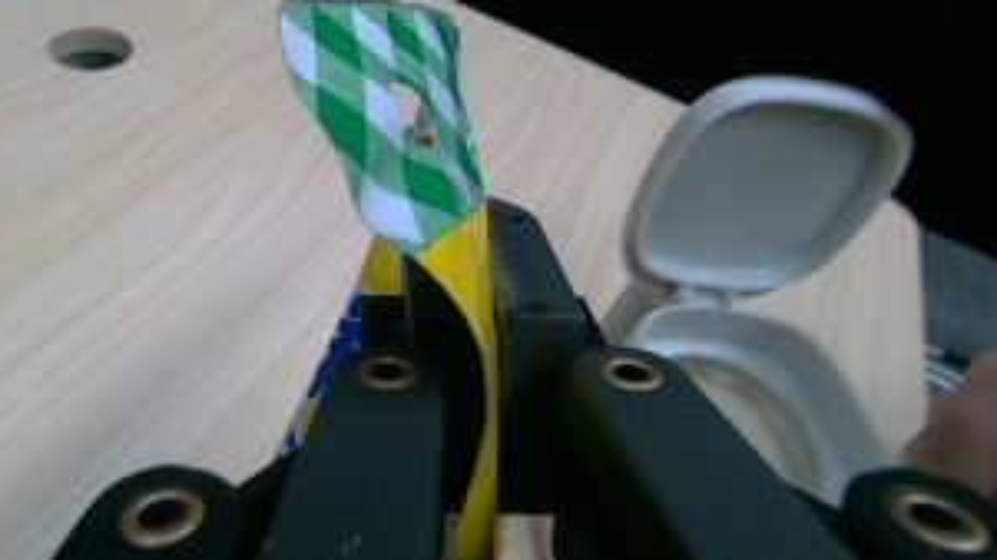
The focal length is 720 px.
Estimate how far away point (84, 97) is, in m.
0.42
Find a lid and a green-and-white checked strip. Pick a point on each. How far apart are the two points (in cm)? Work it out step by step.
Lid: at (780, 164), depth ~ 22.1 cm
Green-and-white checked strip: at (399, 187), depth ~ 7.6 cm
Offset across the image ~ 11.7 cm
Depth offset = 22.1 - 7.6 = 14.5 cm
Total distance = sqrt(offset across the image**2 + depth offset**2) = sqrt(11.7**2 + 14.5**2) = 18.6 cm
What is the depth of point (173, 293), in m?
0.33
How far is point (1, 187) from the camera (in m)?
0.36
